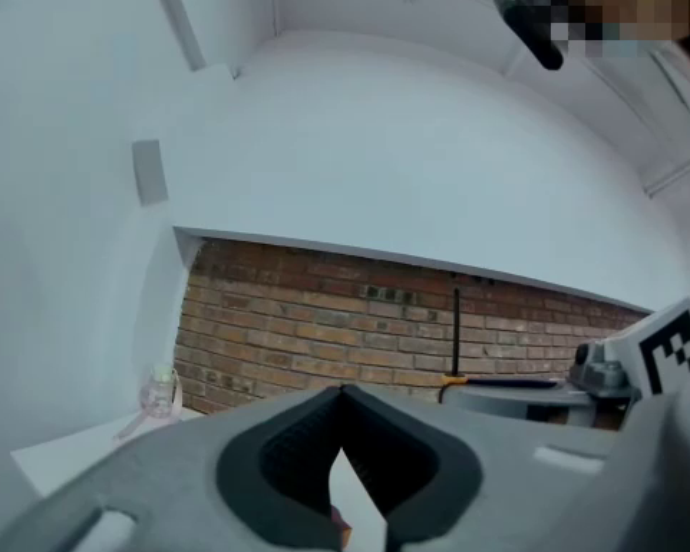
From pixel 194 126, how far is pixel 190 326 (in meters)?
0.81

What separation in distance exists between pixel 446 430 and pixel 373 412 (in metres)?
0.03

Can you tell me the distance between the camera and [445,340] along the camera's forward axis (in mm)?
762

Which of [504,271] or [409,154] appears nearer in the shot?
[504,271]

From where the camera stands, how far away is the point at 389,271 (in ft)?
2.68

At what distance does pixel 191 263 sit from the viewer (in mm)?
781

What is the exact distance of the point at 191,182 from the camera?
693mm

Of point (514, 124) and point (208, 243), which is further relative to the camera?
point (514, 124)

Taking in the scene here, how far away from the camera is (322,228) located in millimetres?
680

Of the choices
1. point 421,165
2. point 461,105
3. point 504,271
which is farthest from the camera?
point 461,105

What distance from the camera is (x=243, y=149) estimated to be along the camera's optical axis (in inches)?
29.18

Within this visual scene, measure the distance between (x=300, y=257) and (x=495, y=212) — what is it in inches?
30.96

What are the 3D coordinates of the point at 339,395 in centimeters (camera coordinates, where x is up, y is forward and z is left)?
(-5.8, 9.7, 0.3)

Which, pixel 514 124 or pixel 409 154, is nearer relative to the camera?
pixel 409 154

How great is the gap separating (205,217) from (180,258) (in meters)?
0.22

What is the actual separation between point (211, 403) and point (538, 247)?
56.42 inches

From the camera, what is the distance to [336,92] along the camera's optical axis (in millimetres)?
852

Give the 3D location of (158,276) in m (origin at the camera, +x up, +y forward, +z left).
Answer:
(0.005, 0.623, 0.657)

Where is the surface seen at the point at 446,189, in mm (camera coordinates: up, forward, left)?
(327, 746, -383)

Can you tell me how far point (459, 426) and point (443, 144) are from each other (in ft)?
3.41

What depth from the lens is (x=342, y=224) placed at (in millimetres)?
687

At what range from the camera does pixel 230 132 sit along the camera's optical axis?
76.1 cm

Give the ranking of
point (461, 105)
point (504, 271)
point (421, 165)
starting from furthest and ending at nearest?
point (461, 105), point (421, 165), point (504, 271)
